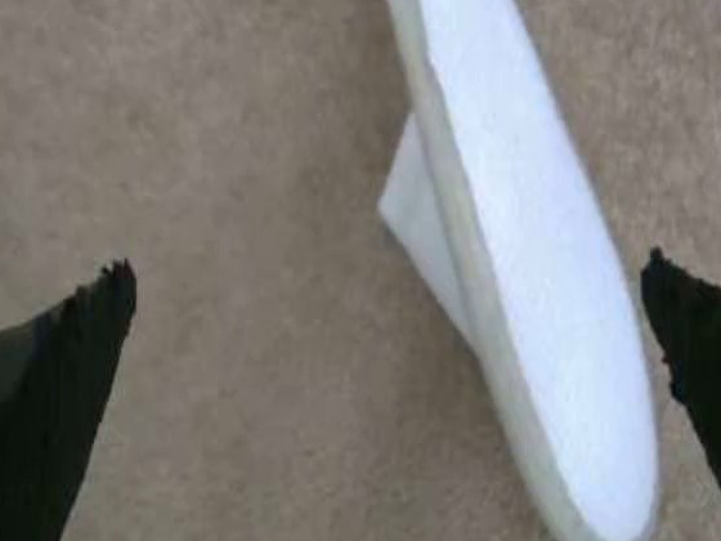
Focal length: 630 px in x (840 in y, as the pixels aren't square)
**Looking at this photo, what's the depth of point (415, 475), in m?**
~0.249 metres

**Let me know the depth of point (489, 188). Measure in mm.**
~215 millimetres

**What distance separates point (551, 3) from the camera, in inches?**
~11.5 inches

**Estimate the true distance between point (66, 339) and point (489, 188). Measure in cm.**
~15.2 centimetres

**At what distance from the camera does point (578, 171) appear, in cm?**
~26.0 centimetres

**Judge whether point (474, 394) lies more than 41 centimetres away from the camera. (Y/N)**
N

